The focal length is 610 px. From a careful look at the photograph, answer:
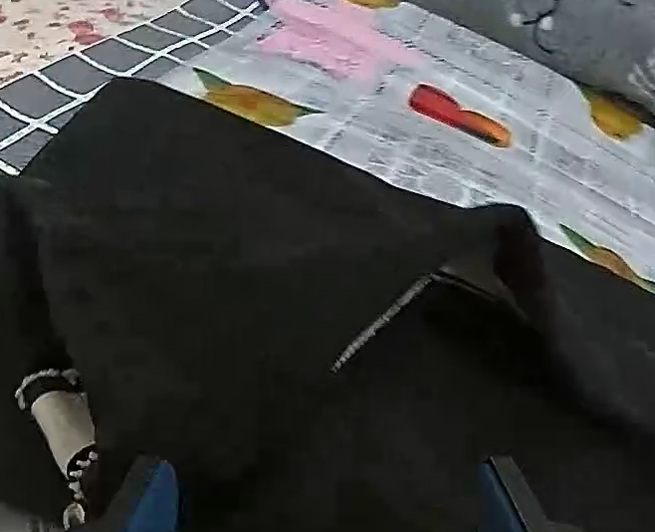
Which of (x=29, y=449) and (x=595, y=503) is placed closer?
(x=29, y=449)

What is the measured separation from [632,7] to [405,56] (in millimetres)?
221

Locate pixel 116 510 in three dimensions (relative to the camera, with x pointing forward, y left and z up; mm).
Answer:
(88, 34, -38)

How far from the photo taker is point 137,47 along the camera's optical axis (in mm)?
374

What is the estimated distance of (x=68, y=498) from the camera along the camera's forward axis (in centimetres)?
14.1

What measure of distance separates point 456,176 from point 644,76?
10.37 inches

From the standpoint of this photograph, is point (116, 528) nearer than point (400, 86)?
Yes

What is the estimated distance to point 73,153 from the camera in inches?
9.29

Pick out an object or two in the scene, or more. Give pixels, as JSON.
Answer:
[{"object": "black pants", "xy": [437, 378]}]

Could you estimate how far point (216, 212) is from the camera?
234mm

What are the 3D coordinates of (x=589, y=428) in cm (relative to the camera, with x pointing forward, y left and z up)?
(20.4, -9.6, -5.8)

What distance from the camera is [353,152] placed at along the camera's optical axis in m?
0.338

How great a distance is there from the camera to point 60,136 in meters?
0.241

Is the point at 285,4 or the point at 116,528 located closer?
the point at 116,528

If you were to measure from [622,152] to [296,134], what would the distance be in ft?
0.977

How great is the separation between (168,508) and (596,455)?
16.0 cm

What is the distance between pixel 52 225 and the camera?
15.9 cm

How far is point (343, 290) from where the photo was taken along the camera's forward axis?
0.550ft
